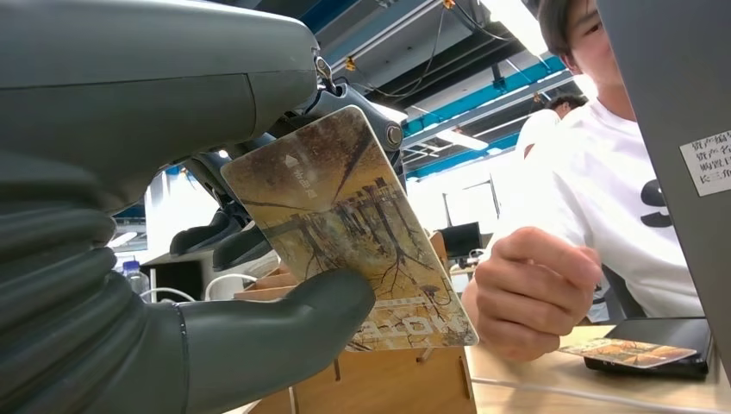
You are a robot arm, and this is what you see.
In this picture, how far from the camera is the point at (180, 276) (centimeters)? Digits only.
99.6
